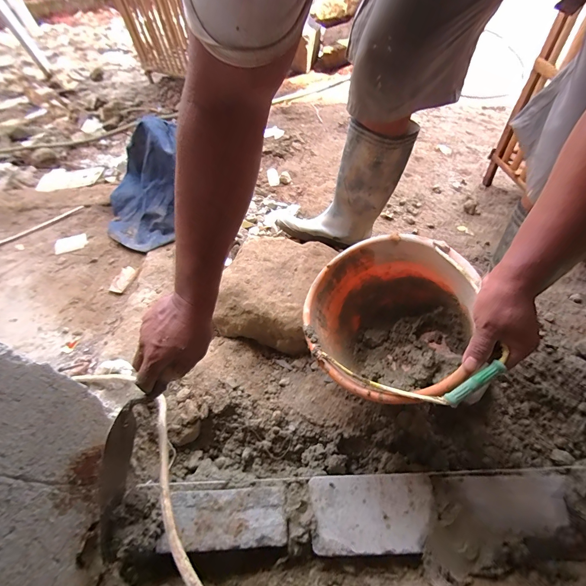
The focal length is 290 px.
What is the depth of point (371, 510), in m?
0.447
